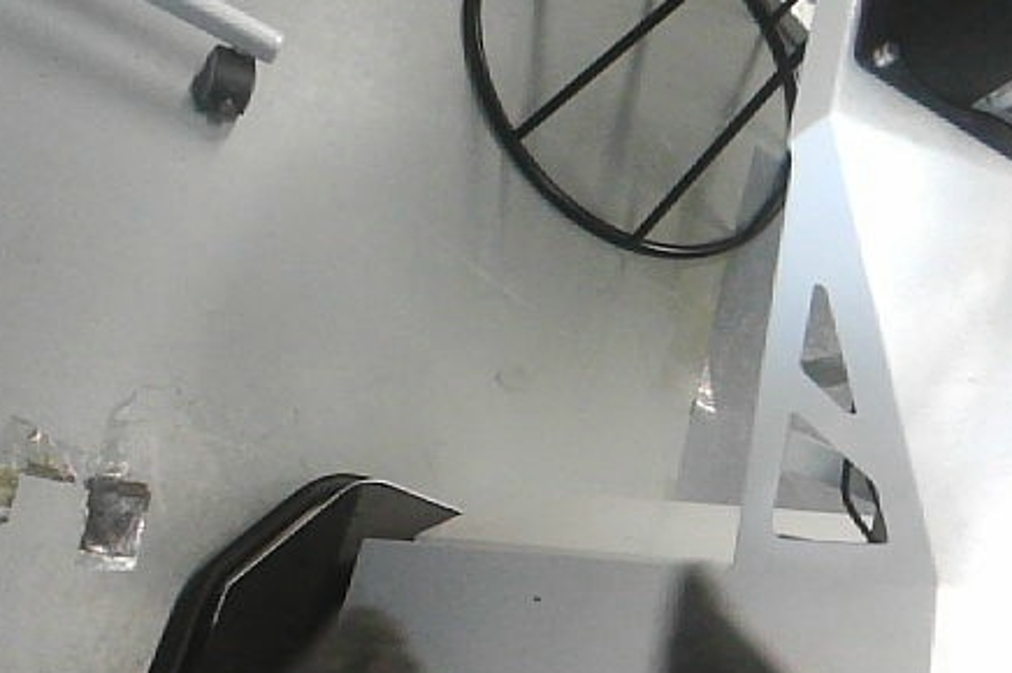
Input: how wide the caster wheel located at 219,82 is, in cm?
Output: 5.4
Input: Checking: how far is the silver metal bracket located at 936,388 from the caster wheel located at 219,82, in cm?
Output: 83.1
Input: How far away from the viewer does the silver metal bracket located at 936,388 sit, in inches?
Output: 18.4
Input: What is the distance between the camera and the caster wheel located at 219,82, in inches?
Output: 42.5
